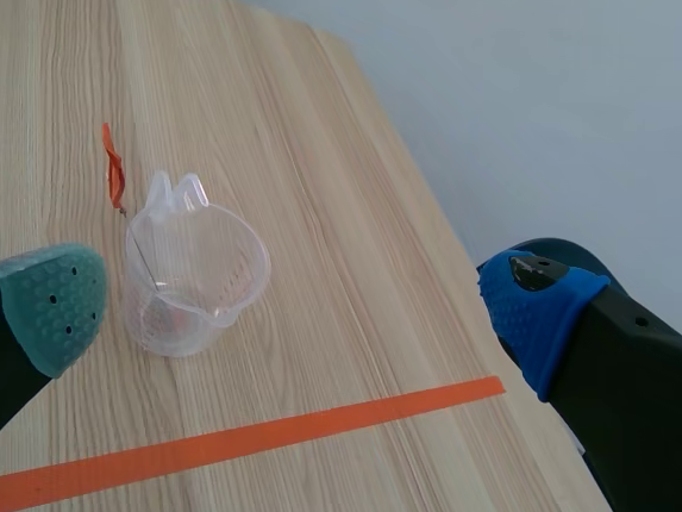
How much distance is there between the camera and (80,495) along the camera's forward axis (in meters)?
0.27

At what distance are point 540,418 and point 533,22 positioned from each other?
0.65m

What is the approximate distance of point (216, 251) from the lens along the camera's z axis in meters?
0.35

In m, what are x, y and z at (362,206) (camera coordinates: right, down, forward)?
(0.026, -0.060, 0.572)

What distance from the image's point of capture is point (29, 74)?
442mm

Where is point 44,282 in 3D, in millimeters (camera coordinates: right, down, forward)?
(-56, 5, 87)

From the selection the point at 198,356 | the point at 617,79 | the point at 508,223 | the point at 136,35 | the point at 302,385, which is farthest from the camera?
the point at 508,223

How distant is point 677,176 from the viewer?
2.481 feet

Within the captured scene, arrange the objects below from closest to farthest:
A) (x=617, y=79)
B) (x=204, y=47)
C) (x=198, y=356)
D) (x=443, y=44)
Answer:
1. (x=198, y=356)
2. (x=204, y=47)
3. (x=617, y=79)
4. (x=443, y=44)

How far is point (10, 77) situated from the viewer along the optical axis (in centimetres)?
42.8

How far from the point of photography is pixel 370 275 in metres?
0.51

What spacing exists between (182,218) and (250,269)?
0.197 ft

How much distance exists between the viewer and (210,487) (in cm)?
30.6

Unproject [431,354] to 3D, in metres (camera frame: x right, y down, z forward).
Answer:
(0.093, 0.101, 0.479)

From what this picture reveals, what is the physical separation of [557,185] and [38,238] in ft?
2.75

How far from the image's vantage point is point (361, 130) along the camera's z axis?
26.87 inches

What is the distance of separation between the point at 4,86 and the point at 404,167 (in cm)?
47.8

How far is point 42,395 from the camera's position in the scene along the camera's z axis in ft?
0.95

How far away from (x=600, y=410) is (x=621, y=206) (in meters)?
0.88

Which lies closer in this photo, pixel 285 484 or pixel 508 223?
pixel 285 484

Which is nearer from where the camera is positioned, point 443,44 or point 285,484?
point 285,484

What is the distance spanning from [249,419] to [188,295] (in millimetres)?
111

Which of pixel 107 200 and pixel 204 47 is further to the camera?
pixel 204 47
